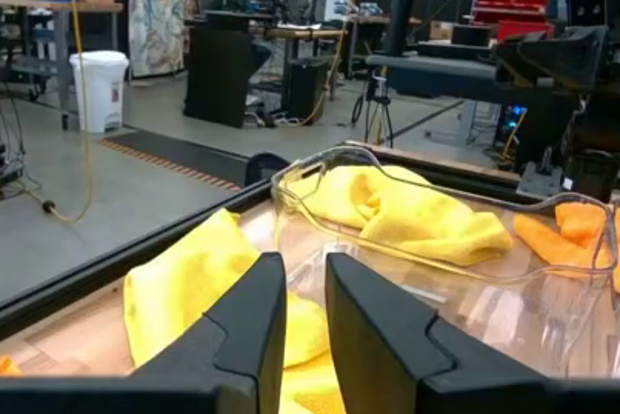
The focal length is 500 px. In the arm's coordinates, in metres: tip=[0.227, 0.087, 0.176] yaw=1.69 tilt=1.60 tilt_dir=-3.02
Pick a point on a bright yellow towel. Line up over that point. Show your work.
Bright yellow towel: at (173, 288)
Going straight down, the gripper lands: below the image
Error right in the image ≈ -0.068 m
Error up in the image ≈ 0.241 m
Image right, in the arm's axes = (cos(yaw), sin(yaw)) = (cos(1.69), sin(1.69)) = (-0.119, 0.993)
Image up, in the arm's axes = (-sin(yaw), cos(yaw)) = (-0.993, -0.119)
Move = error right × image right + error up × image up = -0.068 × (-0.119, 0.993) + 0.241 × (-0.993, -0.119) = (-0.231, -0.096) m
Goal = tip + move = (0.227, 0.087) + (-0.231, -0.096) = (-0.004, -0.009) m
Distance to move = √((-0.231)² + (-0.096)²) = 0.250 m
Lined up already (within 0.02 m)? 0.250 ≥ 0.02, so no
